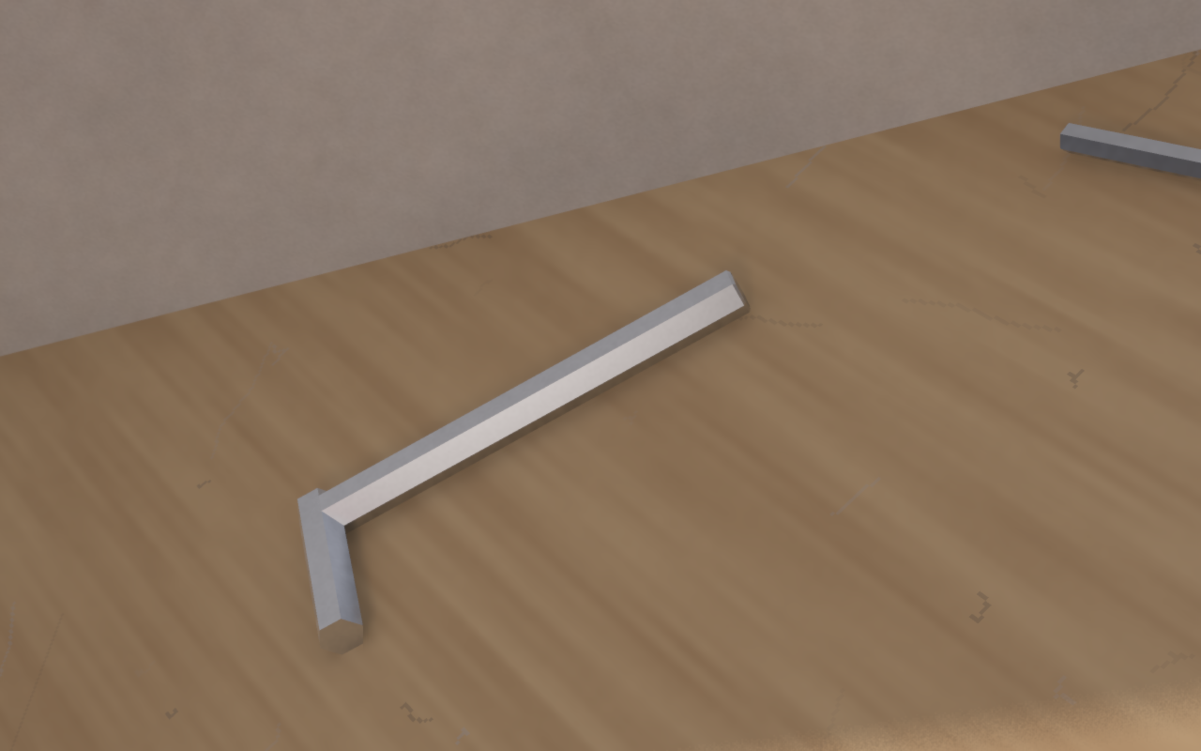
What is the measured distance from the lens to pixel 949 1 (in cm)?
36.0

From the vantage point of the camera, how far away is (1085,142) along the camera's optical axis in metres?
0.351

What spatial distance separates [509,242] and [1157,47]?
0.387 ft

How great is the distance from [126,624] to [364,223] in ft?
0.277

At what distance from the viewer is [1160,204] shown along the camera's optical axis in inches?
13.41

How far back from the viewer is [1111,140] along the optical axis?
34.8 centimetres

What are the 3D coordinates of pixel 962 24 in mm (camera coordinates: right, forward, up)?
(57, 363, 55)

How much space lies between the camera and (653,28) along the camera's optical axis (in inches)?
14.71

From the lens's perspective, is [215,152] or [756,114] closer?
[756,114]

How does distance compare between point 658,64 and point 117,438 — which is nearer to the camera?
point 658,64

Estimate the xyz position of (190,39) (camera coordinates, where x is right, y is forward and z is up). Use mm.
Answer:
(-69, 392, 57)

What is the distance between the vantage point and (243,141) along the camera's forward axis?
40.8cm

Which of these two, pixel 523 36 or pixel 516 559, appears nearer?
pixel 516 559

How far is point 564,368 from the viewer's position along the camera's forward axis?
1.210 feet

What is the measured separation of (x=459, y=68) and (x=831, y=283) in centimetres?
7.5

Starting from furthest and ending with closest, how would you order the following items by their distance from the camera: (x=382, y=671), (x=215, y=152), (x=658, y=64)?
(x=215, y=152)
(x=658, y=64)
(x=382, y=671)

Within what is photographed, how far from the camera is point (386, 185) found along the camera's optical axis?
0.411 m

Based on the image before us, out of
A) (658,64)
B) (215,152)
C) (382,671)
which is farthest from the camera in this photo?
(215,152)

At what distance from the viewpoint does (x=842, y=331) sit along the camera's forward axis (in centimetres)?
35.4

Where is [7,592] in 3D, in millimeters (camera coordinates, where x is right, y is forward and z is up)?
(-105, 411, -39)

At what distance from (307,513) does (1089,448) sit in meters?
0.129

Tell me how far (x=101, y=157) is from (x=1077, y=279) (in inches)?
7.09

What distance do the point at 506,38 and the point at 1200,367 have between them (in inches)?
5.07
